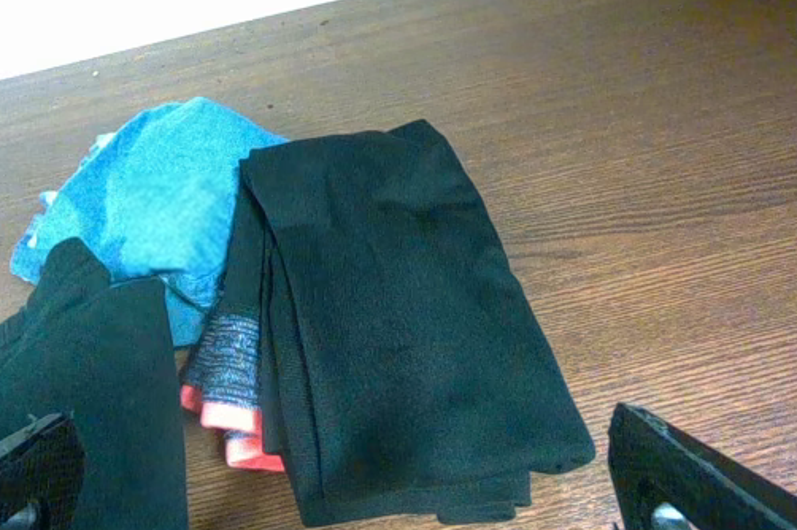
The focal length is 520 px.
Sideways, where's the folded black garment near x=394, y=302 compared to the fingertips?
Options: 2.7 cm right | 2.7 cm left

2.7 cm right

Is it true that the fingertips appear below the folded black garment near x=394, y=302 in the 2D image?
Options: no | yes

yes

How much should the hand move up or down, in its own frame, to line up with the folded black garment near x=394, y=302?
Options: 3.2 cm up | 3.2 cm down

3.2 cm down

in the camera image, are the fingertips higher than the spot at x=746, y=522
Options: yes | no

yes

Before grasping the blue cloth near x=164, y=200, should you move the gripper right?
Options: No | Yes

No

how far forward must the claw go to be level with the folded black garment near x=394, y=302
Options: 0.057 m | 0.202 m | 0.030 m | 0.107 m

0.107 m

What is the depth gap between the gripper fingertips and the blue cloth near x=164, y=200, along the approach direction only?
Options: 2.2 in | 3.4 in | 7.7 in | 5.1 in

7.7 in

